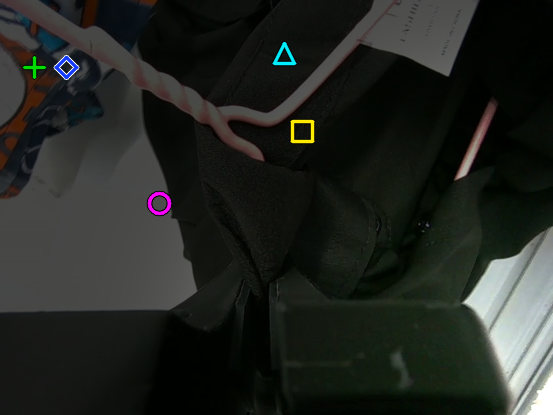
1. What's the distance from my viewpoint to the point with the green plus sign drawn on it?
0.227 m
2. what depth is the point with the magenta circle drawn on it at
0.353 m
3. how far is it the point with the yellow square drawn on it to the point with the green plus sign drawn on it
0.217 m
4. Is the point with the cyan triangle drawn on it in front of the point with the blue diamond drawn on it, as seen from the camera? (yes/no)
yes
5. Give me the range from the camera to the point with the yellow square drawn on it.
0.119 m
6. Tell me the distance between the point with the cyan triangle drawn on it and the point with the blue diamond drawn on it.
0.154 m
